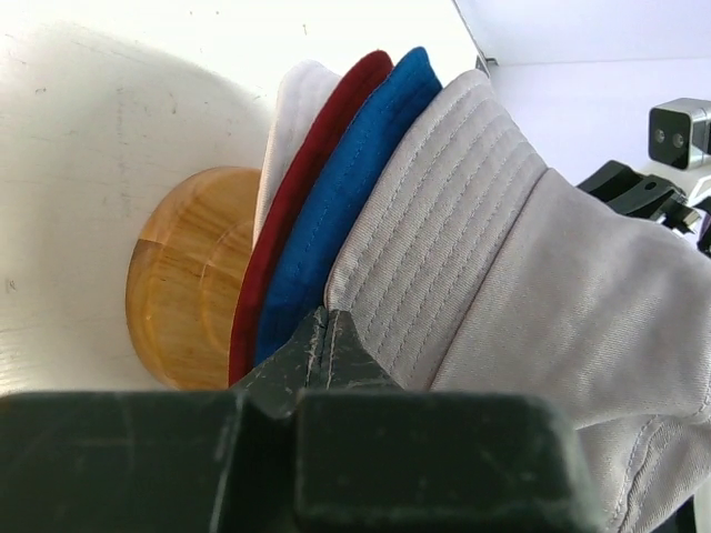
The surface at x=626, y=273 is at a depth of 15.6 cm.
The surface at x=177, y=292 is at a depth of 24.1 cm.
The dark red hat seen at x=317, y=156 is at a depth of 14.4 cm.
